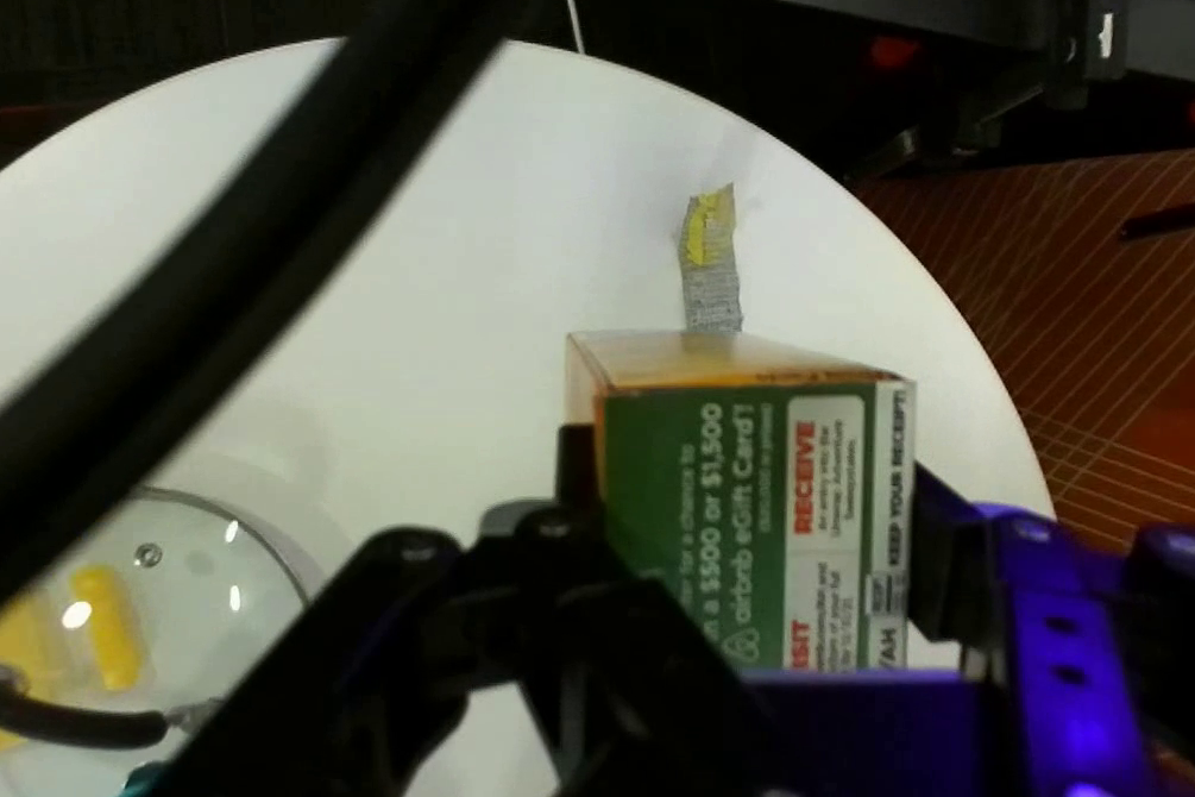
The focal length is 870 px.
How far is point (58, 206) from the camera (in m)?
0.386
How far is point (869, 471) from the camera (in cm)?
13.6
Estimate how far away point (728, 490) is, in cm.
13.5
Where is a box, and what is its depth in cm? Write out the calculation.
Location: (749, 428)
Edges: (603, 495), (910, 508)
Size in pixels = sqrt((910 - 603)^2 + (508 - 495)^2) = 307 px
Real size ≈ 4.8 cm
Distance from the camera = focal length * real size / size in pixels = 870 * 4.8 / 307 = 13.6 cm
